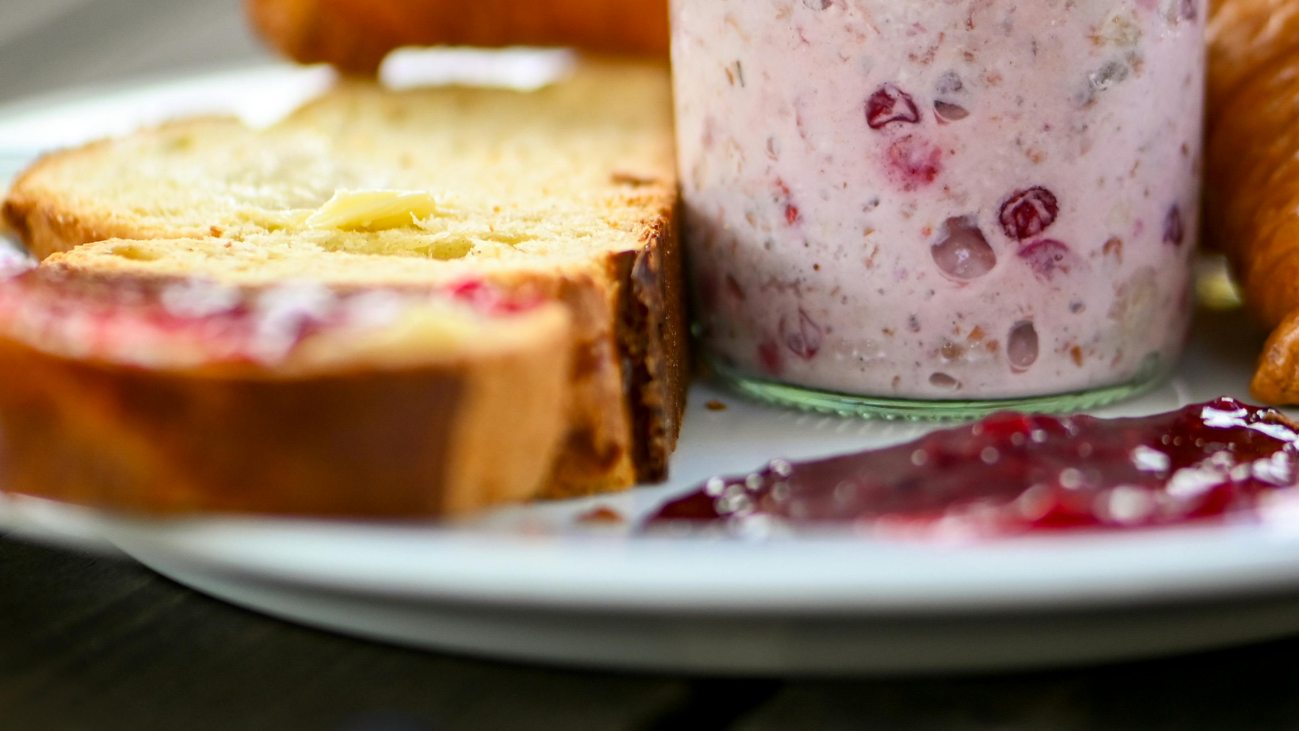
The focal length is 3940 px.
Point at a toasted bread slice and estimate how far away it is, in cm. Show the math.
Pixel: (421, 221)
Endpoints: (27, 168), (679, 270)
Size in the image = √((679 − 27)² + (270 − 168)²) = 660 px
Real size ≈ 7.7 cm
Depth = focal length × real size / size in the image = 3940 × 7.7 / 660 = 46.0 cm
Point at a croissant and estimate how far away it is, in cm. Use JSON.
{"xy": [1297, 31], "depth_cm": 47.7}
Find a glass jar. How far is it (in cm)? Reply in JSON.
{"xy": [940, 56], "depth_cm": 43.1}
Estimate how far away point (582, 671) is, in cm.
38.7
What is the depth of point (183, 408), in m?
0.38
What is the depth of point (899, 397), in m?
0.45
